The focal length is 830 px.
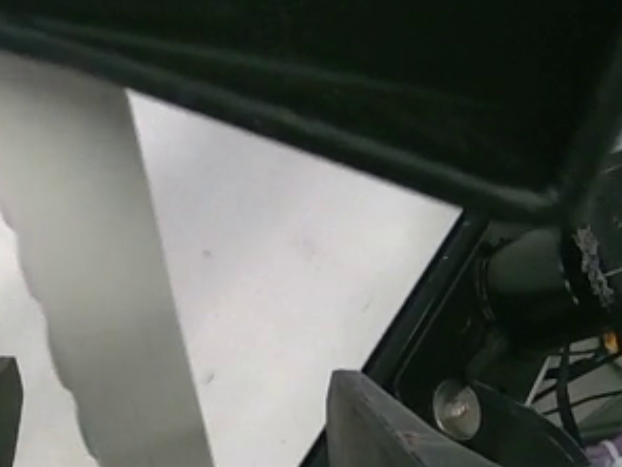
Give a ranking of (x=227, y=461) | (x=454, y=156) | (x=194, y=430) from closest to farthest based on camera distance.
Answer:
(x=454, y=156)
(x=194, y=430)
(x=227, y=461)

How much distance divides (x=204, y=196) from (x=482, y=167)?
0.315 meters

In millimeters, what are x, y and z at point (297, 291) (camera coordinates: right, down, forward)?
(-7, 28, 395)

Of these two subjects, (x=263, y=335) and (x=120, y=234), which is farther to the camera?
(x=263, y=335)

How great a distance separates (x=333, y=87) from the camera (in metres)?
0.080

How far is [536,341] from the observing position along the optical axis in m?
0.439

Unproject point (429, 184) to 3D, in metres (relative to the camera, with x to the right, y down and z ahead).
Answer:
(0.011, -0.004, 0.078)

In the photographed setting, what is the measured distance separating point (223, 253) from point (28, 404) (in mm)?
115

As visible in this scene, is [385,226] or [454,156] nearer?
[454,156]

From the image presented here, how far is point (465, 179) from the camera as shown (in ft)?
0.252

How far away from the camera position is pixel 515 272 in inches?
16.89

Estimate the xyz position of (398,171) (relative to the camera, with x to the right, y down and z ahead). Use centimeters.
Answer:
(0.8, -0.6, 7.9)

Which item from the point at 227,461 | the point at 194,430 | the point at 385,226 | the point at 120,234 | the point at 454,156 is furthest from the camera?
the point at 385,226

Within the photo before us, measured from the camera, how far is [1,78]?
0.313ft

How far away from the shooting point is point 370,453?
0.370 ft

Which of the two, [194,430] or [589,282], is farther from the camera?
[589,282]

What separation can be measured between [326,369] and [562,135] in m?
0.325

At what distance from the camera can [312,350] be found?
1.275ft

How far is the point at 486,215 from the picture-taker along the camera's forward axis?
0.078 meters

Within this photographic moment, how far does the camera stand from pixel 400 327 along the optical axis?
42.0cm

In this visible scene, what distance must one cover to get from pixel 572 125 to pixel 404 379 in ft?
1.112

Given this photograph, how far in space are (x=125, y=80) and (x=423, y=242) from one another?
0.375 metres
